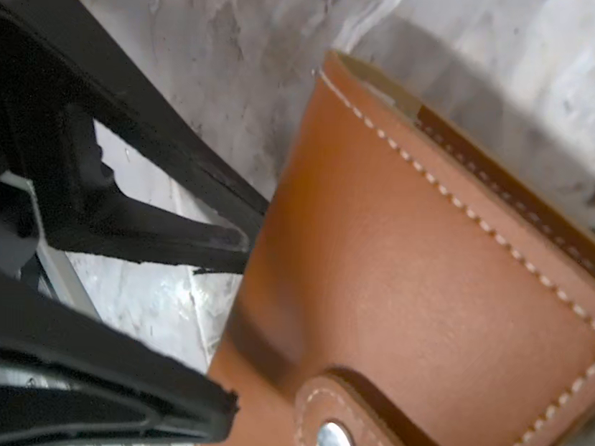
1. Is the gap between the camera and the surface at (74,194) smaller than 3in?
no
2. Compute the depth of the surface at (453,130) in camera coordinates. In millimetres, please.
89
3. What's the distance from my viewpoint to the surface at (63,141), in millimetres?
134
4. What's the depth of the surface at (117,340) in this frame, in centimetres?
8.9
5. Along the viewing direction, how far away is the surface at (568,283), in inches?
2.4
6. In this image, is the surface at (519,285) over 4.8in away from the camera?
no
